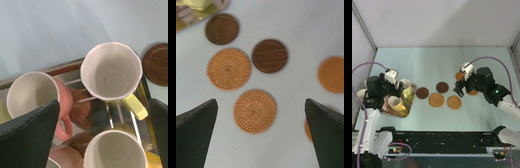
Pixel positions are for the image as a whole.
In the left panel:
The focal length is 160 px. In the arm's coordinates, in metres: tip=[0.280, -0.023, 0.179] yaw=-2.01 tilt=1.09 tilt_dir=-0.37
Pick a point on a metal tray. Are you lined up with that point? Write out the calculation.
Metal tray: pixel (58, 69)
Spot straight below the gripper: (116, 110)
Error right in the image ≈ -0.121 m
Error up in the image ≈ 0.089 m
Image right, in the arm's axes = (cos(yaw), sin(yaw)) = (cos(-2.01), sin(-2.01)) = (-0.425, -0.905)
Image up, in the arm's axes = (-sin(yaw), cos(yaw)) = (0.905, -0.425)
Move = error right × image right + error up × image up = -0.121 × (-0.425, -0.905) + 0.089 × (0.905, -0.425) = (0.132, 0.072) m
Target = tip + move = (0.280, -0.023) + (0.132, 0.072) = (0.412, 0.049) m
Length of the move = √(0.132² + 0.072²) = 0.150 m
Lined up (within 0.02 m)? 0.150 ≥ 0.02, so no
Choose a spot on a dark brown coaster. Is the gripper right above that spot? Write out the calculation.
Dark brown coaster: pixel (165, 64)
Spot straight below the gripper: (116, 110)
Error right in the image ≈ 0.101 m
Error up in the image ≈ 0.091 m
Image right, in the arm's axes = (cos(yaw), sin(yaw)) = (cos(-2.01), sin(-2.01)) = (-0.425, -0.905)
Image up, in the arm's axes = (-sin(yaw), cos(yaw)) = (0.905, -0.425)
Move = error right × image right + error up × image up = 0.101 × (-0.425, -0.905) + 0.091 × (0.905, -0.425) = (0.039, -0.130) m
Target = tip + move = (0.280, -0.023) + (0.039, -0.130) = (0.319, -0.153) m
Length of the move = √(0.039² + (-0.130)²) = 0.136 m
Lined up (within 0.02 m)? 0.136 ≥ 0.02, so no
